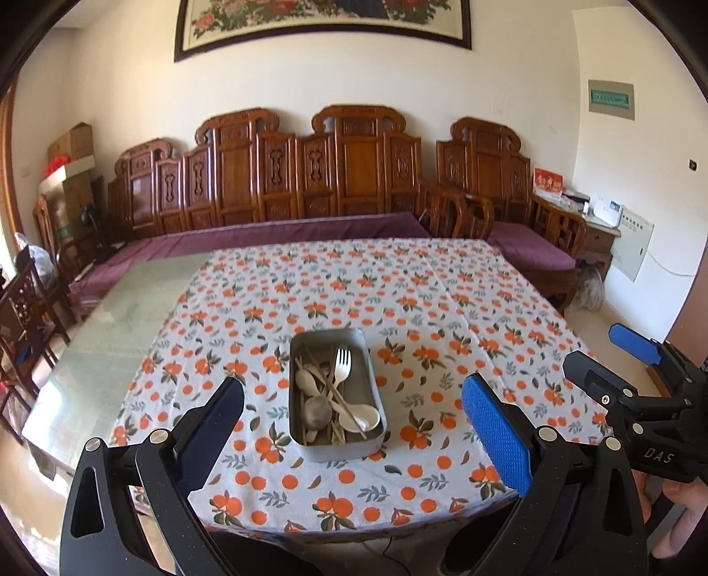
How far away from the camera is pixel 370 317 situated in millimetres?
564

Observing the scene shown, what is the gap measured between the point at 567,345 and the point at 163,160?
2.065m

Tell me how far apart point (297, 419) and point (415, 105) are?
64.25 inches

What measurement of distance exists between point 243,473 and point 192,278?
613mm

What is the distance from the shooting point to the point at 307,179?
1.369m

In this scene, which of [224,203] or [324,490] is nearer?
[324,490]

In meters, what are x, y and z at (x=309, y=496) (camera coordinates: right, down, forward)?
(-0.056, 0.243, 0.273)

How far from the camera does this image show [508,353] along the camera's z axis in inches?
18.50

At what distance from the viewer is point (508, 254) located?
1047 mm

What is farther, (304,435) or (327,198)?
(327,198)

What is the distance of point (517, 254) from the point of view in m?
1.051

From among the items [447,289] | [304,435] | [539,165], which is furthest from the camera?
[539,165]

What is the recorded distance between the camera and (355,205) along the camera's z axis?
144.7 cm

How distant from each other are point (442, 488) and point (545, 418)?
22.0cm

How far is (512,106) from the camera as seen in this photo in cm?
120.9

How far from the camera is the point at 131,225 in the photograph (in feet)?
4.356

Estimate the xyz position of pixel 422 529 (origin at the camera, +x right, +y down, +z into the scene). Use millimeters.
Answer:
(90, 299, 255)

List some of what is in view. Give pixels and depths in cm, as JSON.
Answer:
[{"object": "metal tin", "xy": [337, 446], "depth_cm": 28.6}, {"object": "orange-print tablecloth", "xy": [442, 310], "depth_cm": 58.7}, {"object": "white fork", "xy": [341, 363], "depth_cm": 41.0}]
